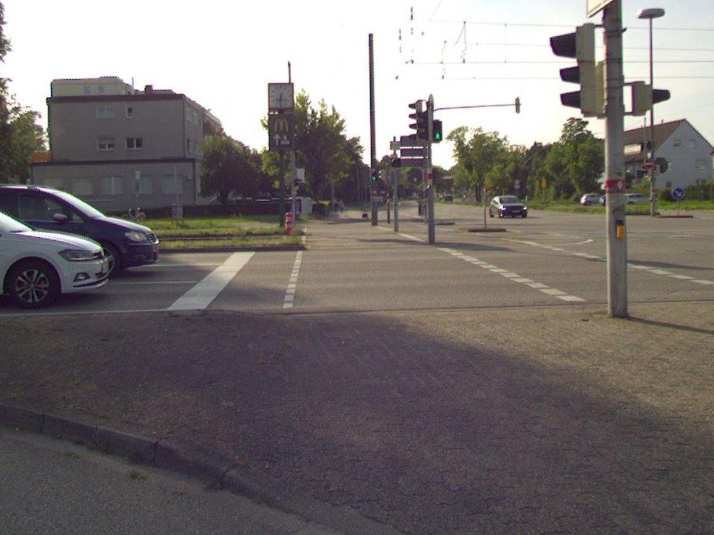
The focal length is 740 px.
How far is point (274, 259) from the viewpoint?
16390 mm

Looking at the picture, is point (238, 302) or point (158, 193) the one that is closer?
point (238, 302)

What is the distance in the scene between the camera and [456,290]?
1116 cm

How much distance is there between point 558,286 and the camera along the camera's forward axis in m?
11.5

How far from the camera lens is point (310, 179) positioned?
59.8 m

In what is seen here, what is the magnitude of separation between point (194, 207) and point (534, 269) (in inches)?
2277

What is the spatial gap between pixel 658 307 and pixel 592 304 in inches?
29.6

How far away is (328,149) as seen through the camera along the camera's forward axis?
60.4 metres

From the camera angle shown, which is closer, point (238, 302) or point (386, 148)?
point (238, 302)

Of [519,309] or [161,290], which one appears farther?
[161,290]

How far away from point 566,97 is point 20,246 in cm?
688

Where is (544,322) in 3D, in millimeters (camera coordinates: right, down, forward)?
(1972, 556, 8123)

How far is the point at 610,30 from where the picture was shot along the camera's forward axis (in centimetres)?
861

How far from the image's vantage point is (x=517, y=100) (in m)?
42.4

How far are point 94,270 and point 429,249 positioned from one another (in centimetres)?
1039

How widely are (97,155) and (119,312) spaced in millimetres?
65112

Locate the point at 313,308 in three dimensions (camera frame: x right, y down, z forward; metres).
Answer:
(-0.56, 0.49, 9.37)

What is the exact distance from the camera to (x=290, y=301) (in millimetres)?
10072

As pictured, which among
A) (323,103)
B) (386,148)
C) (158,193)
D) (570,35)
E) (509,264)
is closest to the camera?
(570,35)

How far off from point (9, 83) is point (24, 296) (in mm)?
49595

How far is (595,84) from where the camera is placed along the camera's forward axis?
8.08 metres

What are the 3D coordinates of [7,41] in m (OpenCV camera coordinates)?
(-23.90, -14.92, 47.70)

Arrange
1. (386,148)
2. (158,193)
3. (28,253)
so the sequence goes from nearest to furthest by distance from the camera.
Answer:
1. (28,253)
2. (386,148)
3. (158,193)
